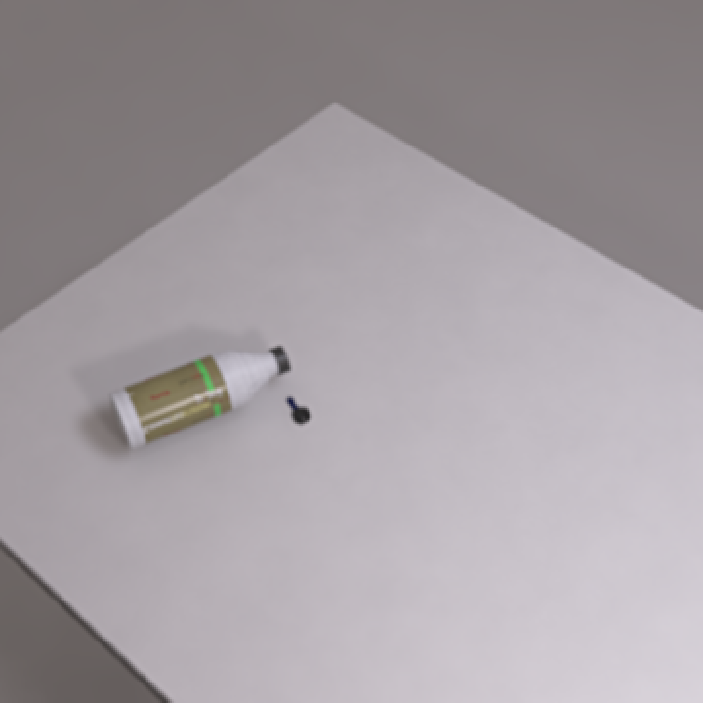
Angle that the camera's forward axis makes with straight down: 40 deg
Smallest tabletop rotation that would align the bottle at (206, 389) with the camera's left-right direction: 26 deg
